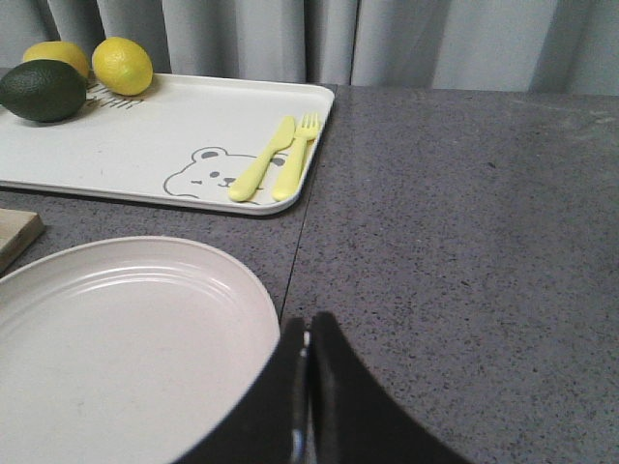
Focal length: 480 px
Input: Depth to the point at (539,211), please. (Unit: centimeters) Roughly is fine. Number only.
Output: 41
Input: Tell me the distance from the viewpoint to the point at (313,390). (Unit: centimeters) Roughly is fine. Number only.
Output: 9
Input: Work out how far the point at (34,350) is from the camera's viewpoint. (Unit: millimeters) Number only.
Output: 293
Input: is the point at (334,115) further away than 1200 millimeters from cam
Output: Nope.
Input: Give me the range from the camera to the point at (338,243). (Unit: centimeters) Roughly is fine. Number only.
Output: 37
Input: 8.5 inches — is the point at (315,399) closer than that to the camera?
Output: Yep.
